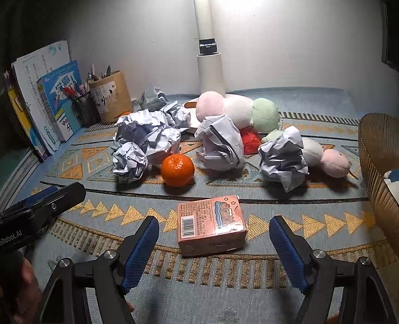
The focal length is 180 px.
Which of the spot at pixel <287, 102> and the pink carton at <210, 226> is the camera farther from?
The spot at pixel <287, 102>.

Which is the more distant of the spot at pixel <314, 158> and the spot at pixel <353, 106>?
The spot at pixel <353, 106>.

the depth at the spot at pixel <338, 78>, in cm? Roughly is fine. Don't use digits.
Twenty-nine centimetres.

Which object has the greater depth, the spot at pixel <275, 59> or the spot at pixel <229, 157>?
The spot at pixel <275, 59>.

